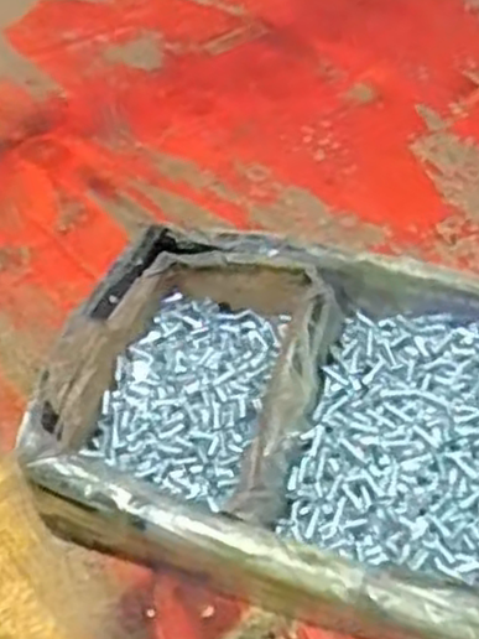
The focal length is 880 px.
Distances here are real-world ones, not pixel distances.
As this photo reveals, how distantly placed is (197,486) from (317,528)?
0.195 feet

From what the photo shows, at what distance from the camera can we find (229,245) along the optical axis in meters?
0.480

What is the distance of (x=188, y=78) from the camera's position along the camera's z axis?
26.38 inches

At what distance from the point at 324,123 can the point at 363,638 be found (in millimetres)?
362

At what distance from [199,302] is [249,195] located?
116 mm

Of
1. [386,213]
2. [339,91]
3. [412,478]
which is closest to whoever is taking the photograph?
[412,478]

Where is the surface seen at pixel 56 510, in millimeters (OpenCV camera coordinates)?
(-83, 86, 401)

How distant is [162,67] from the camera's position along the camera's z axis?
0.685m

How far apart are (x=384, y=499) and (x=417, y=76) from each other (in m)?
0.369

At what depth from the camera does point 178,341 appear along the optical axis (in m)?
0.482

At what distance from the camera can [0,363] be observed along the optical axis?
49.7 centimetres

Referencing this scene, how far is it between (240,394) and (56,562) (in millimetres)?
119

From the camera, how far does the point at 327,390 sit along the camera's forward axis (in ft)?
1.475

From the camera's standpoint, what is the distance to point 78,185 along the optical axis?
23.29 inches

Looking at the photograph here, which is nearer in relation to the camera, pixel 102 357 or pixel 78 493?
pixel 78 493

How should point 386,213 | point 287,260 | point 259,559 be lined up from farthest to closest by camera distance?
point 386,213, point 287,260, point 259,559

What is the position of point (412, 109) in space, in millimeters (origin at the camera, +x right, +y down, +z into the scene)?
(126, -152, 633)

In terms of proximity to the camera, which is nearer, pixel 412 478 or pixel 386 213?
pixel 412 478

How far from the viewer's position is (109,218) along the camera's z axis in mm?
574

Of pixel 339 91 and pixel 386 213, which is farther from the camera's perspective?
pixel 339 91

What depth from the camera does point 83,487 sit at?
0.386 m

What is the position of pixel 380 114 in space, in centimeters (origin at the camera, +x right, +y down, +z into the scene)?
(10.2, -14.8, 62.9)

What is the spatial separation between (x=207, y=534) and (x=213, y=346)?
127 millimetres
